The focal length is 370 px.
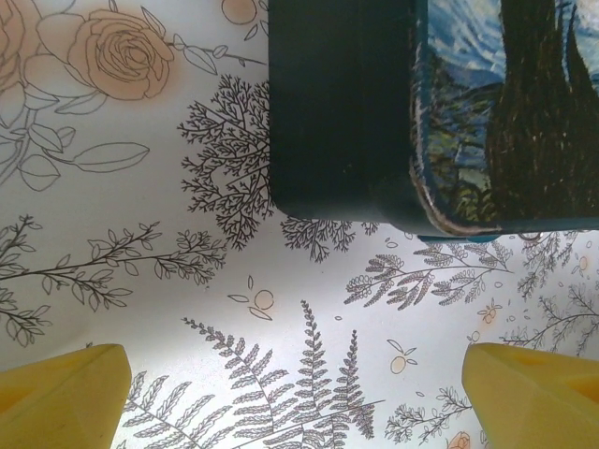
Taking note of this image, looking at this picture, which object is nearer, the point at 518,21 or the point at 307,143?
the point at 518,21

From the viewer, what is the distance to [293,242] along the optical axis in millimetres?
136

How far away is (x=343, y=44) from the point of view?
0.08 metres

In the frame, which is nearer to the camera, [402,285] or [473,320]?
[402,285]

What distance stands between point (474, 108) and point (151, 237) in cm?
9.5

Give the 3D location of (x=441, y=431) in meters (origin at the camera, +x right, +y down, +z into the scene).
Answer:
(0.068, 0.101, 0.176)

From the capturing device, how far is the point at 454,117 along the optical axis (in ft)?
0.23

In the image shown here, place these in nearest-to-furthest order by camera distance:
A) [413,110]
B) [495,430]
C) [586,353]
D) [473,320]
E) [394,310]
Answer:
[413,110] → [495,430] → [394,310] → [473,320] → [586,353]

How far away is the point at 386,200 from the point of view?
2.90 inches

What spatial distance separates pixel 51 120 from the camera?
3.96 inches

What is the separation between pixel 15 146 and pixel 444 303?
0.17 meters

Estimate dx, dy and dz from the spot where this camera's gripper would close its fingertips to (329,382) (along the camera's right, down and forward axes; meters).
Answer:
(0.009, 0.029, 0.052)

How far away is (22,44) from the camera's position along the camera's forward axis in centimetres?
9.7

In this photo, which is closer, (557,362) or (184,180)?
(557,362)

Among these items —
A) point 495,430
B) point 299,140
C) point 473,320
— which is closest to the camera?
point 495,430

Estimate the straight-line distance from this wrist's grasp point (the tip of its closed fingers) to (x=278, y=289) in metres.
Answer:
0.04

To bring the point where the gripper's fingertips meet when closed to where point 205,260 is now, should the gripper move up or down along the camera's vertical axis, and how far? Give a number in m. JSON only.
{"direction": "up", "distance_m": 0.023}

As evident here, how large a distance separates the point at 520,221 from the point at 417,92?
0.125 feet

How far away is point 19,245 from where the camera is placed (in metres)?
0.10

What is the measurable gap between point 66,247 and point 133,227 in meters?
0.02

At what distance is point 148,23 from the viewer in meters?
0.11

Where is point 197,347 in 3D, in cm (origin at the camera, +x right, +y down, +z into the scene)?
(-3.5, 4.1, 12.1)

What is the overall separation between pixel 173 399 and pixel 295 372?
44mm

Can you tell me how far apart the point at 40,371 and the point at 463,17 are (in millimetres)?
111

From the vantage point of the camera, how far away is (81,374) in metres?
0.08

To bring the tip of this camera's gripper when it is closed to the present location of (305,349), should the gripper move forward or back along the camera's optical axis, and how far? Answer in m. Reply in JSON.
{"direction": "forward", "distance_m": 0.046}

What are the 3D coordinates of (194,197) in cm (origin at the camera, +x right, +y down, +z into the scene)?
(-3.6, -0.9, 11.9)
